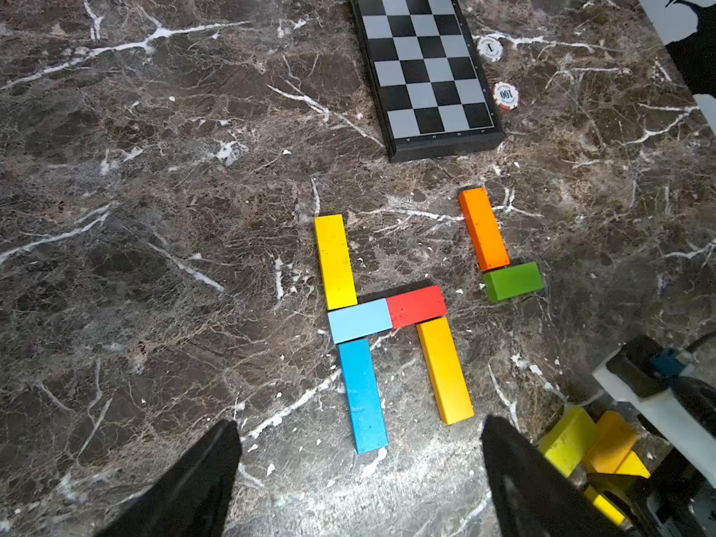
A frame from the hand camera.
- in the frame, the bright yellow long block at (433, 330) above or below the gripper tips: above
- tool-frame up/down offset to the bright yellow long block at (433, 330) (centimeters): 11 down
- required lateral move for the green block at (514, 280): right
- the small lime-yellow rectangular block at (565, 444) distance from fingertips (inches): 12
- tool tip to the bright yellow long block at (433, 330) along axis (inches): 7
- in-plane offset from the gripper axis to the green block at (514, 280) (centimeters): 17 right, 8 down
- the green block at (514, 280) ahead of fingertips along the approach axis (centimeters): 22
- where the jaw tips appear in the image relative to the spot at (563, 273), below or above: below
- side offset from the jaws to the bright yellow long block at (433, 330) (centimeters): 8 right
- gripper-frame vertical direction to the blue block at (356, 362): down
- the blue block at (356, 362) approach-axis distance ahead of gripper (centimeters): 15
